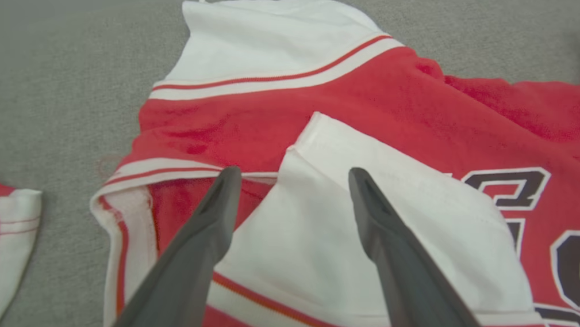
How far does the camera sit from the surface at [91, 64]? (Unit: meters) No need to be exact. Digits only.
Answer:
0.19
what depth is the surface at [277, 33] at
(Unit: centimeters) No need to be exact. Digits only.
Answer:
18
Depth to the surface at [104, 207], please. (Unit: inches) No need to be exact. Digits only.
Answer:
5
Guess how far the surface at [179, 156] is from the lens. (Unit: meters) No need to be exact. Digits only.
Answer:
0.15
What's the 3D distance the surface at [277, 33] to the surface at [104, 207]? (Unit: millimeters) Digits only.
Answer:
137
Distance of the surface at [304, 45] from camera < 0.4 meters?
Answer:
Yep.
